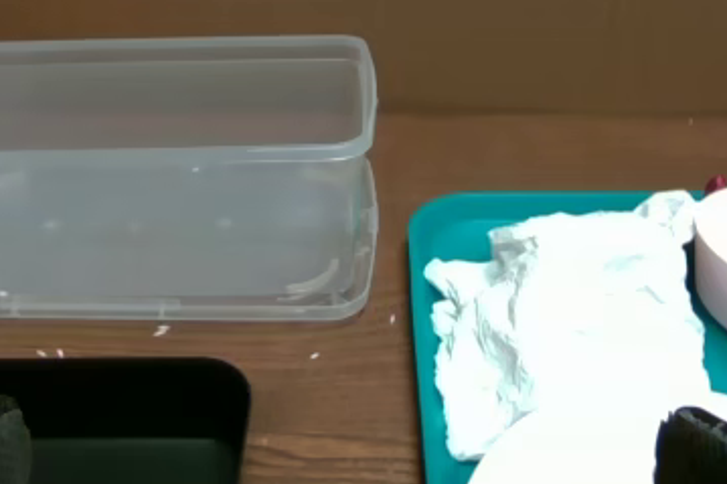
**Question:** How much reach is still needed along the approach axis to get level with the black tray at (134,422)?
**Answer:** 15 cm along the approach axis.

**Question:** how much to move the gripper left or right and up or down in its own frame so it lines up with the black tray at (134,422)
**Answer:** It's 9 cm to the left and 14 cm down.

